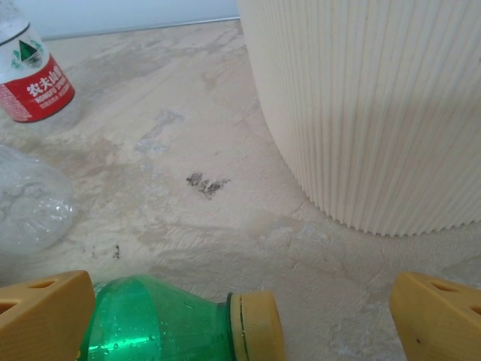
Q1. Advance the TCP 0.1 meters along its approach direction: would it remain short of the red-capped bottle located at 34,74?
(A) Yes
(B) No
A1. (A)

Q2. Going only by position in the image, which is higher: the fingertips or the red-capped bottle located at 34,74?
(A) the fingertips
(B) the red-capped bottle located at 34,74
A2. (B)

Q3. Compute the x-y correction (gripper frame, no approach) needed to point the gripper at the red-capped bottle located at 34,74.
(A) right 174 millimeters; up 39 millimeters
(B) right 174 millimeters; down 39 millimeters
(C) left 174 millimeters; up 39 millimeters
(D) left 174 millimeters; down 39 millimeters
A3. (C)

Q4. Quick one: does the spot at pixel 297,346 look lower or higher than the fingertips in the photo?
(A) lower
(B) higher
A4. (A)

